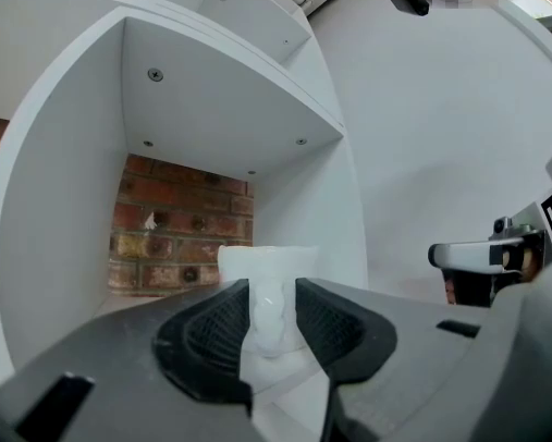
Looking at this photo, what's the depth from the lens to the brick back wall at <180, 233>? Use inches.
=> approx. 13.0 in
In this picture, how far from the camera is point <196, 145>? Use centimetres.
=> approx. 20.9 cm
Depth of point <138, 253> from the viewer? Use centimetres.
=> approx. 27.1 cm
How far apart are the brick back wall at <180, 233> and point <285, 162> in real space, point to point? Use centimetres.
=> approx. 26.7 cm
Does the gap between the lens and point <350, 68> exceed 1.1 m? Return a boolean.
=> false
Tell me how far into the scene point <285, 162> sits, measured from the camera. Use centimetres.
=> approx. 27.1 cm
